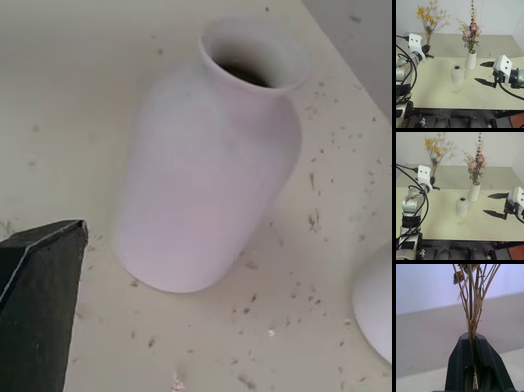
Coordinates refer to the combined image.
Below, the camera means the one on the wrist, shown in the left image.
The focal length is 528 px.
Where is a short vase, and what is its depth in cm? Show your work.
Location: (205, 159)
Opposite edges: (137, 120), (279, 191)
Apparent size = sqrt((279 - 137)^2 + (191 - 120)^2) = 159 px
Actual size ≈ 7.1 cm
Depth = focal length * actual size / apparent size = 528 * 7.1 / 159 = 23.6 cm
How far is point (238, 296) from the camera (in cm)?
30.9
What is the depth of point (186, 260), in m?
0.269
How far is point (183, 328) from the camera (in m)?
0.287
